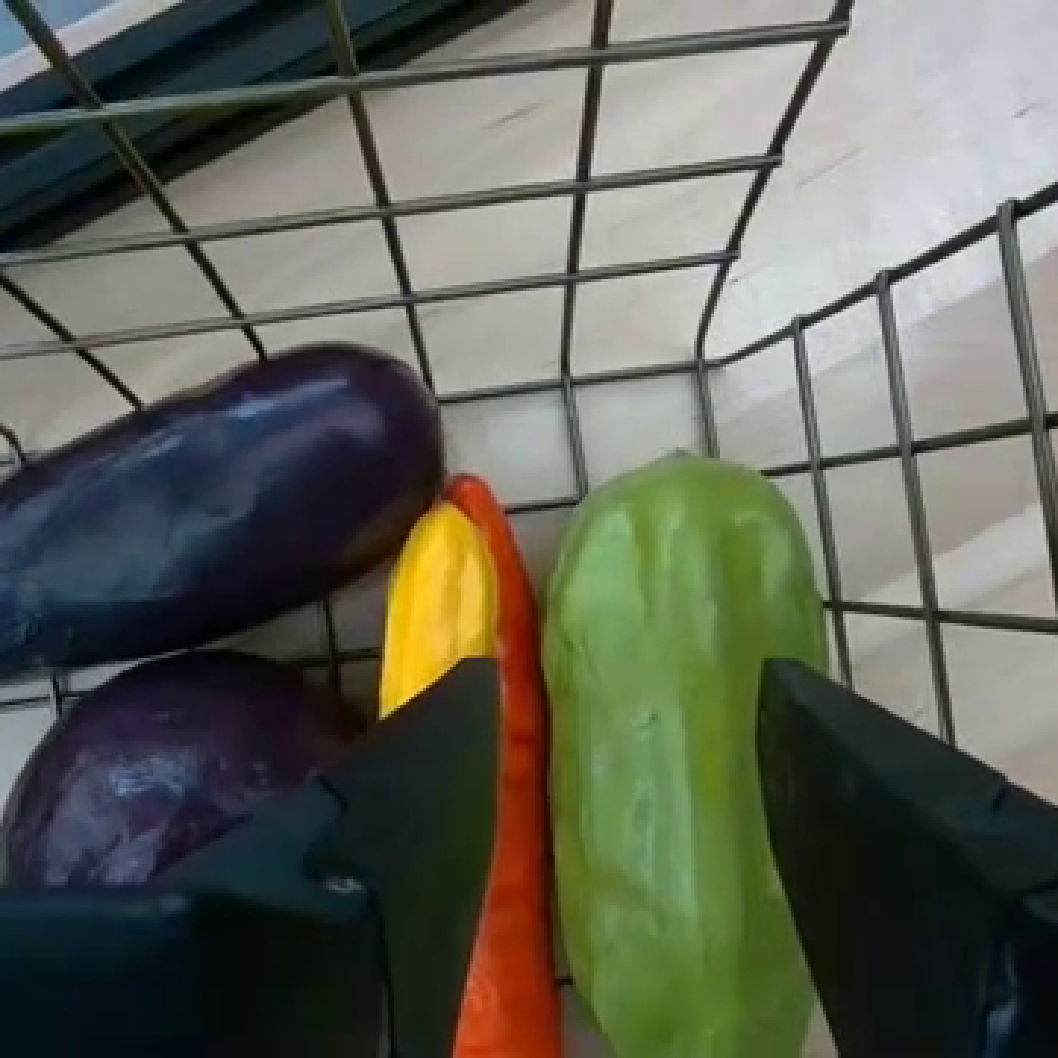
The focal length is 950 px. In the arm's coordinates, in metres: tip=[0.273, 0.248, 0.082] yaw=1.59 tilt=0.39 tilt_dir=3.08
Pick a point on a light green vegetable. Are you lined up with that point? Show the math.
Light green vegetable: pixel (671, 662)
Going straight down, the gripper lands at: (599, 668)
Gap right in the image ≈ 0.012 m
Gap up in the image ≈ 0.001 m
Image right, in the arm's axes = (cos(yaw), sin(yaw)) = (cos(1.59), sin(1.59)) = (-0.019, 1.000)
Image up, in the arm's axes = (-sin(yaw), cos(yaw)) = (-1.000, -0.019)
Move = gap right × image right + gap up × image up = 0.012 × (-0.019, 1.000) + 0.001 × (-1.000, -0.019) = (-0.001, 0.012) m
Goal = tip + move = (0.273, 0.248) + (-0.001, 0.012) = (0.272, 0.260) m
Length of the move = √((-0.001)² + 0.012²) = 0.012 m
Lined up (within 0.02 m)? 0.012 < 0.02, so yes
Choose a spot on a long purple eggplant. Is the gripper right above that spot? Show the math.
Long purple eggplant: pixel (39, 545)
Going straight down, the gripper lands at: (599, 668)
Gap right in the image ≈ -0.094 m
Gap up in the image ≈ 0.021 m
Image right, in the arm's axes = (cos(yaw), sin(yaw)) = (cos(1.59), sin(1.59)) = (-0.019, 1.000)
Image up, in the arm's axes = (-sin(yaw), cos(yaw)) = (-1.000, -0.019)
Move = gap right × image right + gap up × image up = -0.094 × (-0.019, 1.000) + 0.021 × (-1.000, -0.019) = (-0.019, -0.094) m
Goal = tip + move = (0.273, 0.248) + (-0.019, -0.094) = (0.254, 0.154) m
Length of the move = √((-0.019)² + (-0.094)²) = 0.096 m
Lined up (within 0.02 m)? 0.096 ≥ 0.02, so no
